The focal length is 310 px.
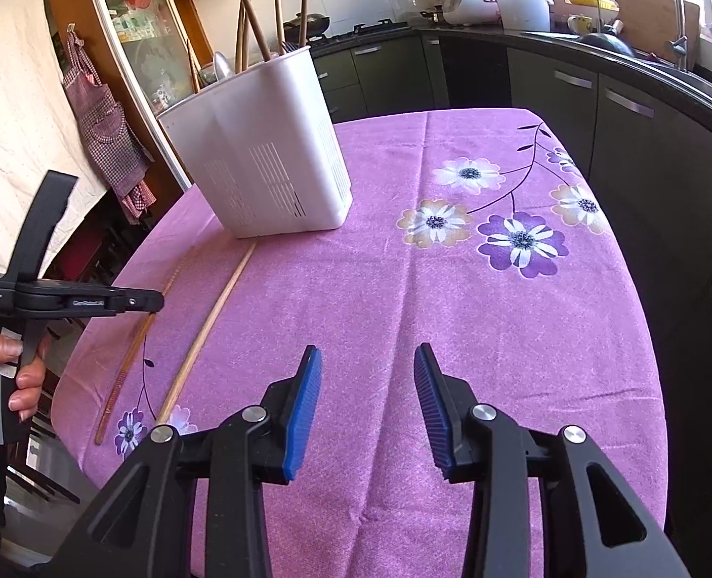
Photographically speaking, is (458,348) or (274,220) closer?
(458,348)

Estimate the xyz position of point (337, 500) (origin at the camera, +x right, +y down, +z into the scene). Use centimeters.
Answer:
(-1.0, 10.9, 13.4)

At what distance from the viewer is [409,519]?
0.119 m

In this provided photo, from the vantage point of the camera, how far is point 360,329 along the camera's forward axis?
0.202 meters

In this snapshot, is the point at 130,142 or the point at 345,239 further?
the point at 130,142

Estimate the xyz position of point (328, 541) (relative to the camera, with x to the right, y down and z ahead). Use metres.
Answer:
(-0.015, 0.128, 0.119)

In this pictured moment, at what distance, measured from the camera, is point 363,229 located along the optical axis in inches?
10.56

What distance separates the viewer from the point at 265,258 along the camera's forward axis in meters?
0.281

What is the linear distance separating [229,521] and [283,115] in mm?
226

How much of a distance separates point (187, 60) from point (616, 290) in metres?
2.105

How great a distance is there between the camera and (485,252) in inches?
8.37

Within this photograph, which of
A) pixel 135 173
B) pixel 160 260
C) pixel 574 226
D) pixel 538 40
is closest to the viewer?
pixel 574 226

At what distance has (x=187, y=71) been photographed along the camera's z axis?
127.6cm

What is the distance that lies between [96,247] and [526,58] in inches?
89.30

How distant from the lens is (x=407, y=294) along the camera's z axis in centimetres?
21.0

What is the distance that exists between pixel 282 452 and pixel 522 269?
19.2 centimetres

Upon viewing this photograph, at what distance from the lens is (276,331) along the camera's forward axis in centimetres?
21.9

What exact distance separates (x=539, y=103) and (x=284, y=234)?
2.710ft

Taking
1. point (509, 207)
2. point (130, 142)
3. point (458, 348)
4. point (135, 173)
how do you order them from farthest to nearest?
1. point (135, 173)
2. point (130, 142)
3. point (509, 207)
4. point (458, 348)

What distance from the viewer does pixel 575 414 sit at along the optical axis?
12.5cm

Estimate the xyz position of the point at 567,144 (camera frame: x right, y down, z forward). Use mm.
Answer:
(552, -375, 611)

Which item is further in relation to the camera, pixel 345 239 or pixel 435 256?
pixel 345 239

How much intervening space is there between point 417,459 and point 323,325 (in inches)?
4.31
